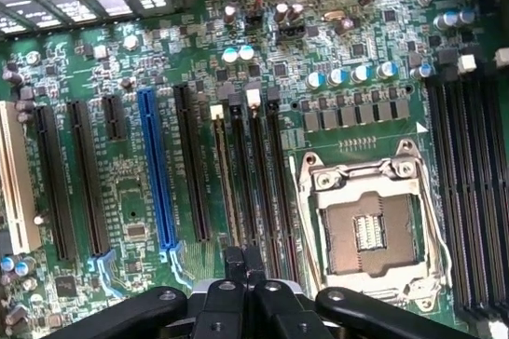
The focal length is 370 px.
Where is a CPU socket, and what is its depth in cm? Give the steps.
Location: (369, 229)
Opposite edges: (304, 240), (437, 222)
Size in the image = sqrt((437 - 304)^2 + (240 - 222)^2) = 134 px
Actual size: about 7.7 cm
Distance from the camera = focal length * actual size / size in the image = 370 * 7.7 / 134 = 21.3 cm
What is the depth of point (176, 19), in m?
0.212
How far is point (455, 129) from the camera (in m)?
0.206
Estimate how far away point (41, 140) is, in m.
0.206
